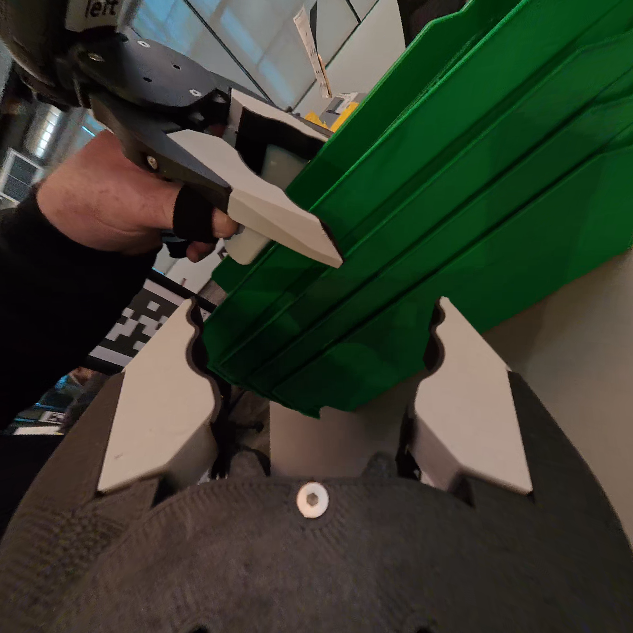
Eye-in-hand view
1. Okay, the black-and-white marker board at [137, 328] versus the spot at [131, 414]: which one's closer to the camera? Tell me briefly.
The spot at [131, 414], I think.
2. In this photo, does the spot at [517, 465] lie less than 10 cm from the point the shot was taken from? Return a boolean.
True
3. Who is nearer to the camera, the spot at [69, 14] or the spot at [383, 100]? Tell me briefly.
The spot at [69, 14], by the look of it.
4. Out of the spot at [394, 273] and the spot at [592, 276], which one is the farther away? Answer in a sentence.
It would be the spot at [592, 276].
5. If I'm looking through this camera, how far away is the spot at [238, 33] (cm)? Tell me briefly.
356.5 cm or so.
